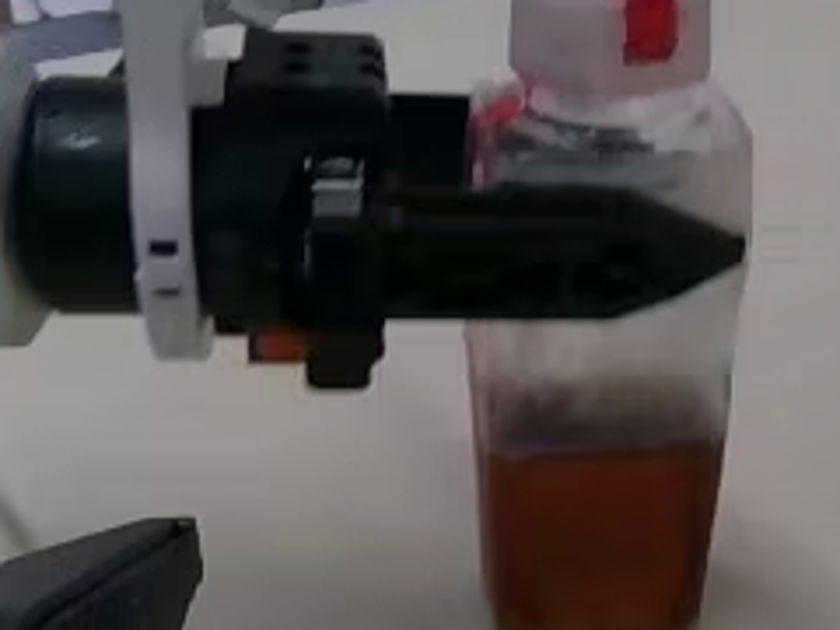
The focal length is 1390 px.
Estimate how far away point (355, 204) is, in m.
0.257
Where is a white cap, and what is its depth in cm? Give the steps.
Pixel: (607, 19)
Opposite edges: (512, 22), (708, 22)
Apparent size = 708 - 512 = 196 px
True size ~ 4.0 cm
Distance = focal length * true size / apparent size = 1390 * 4.0 / 196 = 28.4 cm
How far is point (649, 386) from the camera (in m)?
0.296
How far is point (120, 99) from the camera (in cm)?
26.7
